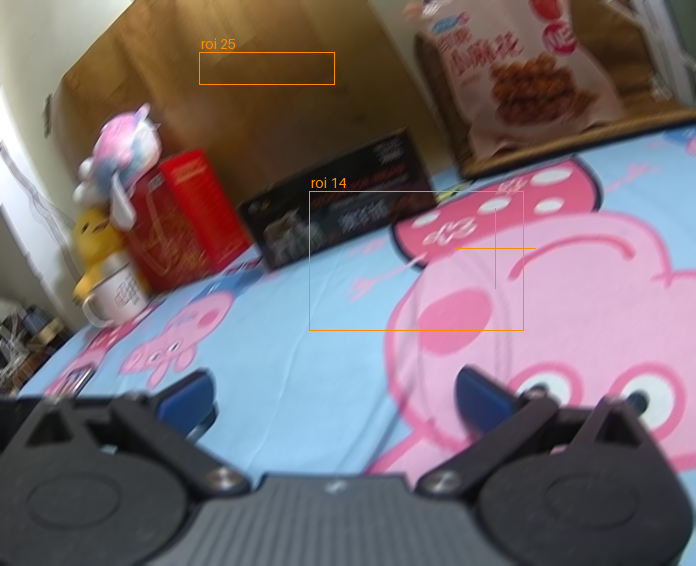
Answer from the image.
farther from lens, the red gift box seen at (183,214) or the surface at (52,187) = The surface at (52,187)
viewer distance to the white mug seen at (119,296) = 54 cm
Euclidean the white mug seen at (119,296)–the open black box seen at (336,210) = 42 cm
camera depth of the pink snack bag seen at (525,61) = 34 cm
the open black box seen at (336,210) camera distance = 37 cm
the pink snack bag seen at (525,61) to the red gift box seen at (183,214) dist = 51 cm
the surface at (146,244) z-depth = 57 cm
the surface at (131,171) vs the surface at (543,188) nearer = The surface at (543,188)
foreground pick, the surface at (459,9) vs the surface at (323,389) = The surface at (323,389)
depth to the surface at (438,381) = 16 cm
